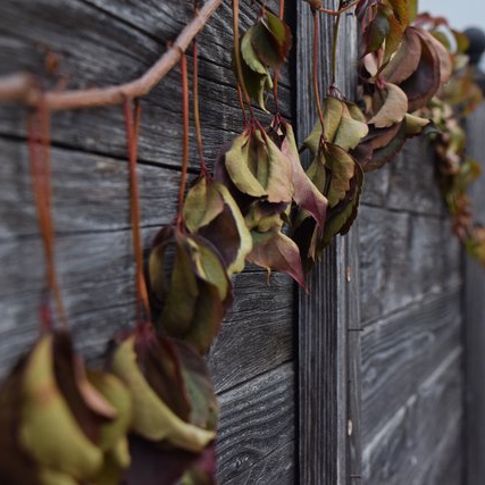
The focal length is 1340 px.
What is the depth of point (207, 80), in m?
0.869
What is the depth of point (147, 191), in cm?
78.0
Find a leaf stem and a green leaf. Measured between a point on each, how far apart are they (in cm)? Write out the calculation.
Leaf stem: pixel (43, 202), depth ≈ 64.8 cm
Green leaf: pixel (153, 406), depth ≈ 69.3 cm
Offset in the image plane ≈ 11.5 cm
Depth offset = 69.3 - 64.8 = 4.5 cm
Distance = sqrt(offset in the image plane^2 + depth offset^2) = sqrt(11.5^2 + 4.5^2) = 12.3 cm
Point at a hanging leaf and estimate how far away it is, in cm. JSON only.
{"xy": [189, 286], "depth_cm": 76.0}
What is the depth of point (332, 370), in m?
1.091
